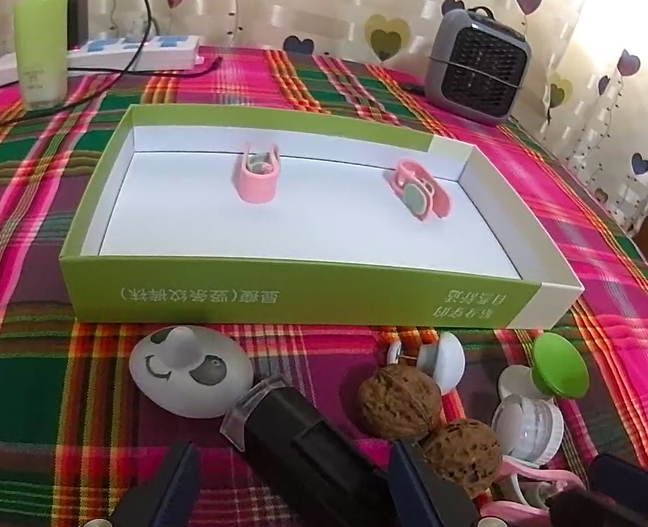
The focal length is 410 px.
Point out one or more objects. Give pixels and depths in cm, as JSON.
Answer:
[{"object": "black cylinder", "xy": [314, 470], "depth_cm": 10.9}, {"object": "grey heater", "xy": [478, 66], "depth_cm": 42.2}, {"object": "power strip", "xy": [172, 56], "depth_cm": 38.0}, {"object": "green bottle", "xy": [42, 49], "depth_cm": 25.7}]

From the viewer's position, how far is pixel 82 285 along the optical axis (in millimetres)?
132

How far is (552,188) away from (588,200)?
2.59 inches

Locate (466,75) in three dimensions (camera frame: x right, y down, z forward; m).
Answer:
(0.166, -0.224, 0.430)

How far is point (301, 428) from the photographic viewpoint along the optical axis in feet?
0.381

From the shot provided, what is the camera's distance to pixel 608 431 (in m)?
0.169

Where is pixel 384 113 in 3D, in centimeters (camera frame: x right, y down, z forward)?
(6.1, -15.1, 39.2)

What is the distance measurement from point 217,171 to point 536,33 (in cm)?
62.8

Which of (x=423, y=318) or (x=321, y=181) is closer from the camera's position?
(x=423, y=318)

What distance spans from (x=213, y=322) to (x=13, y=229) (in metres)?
0.130

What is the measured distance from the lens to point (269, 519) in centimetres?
11.1

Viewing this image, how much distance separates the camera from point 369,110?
1.262 feet

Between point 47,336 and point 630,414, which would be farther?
point 630,414

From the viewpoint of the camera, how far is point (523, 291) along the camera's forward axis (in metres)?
0.178

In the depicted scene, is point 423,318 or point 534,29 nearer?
point 423,318

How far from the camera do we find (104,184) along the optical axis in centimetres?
18.0

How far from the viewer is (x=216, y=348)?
0.132m

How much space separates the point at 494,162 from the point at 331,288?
0.298 m
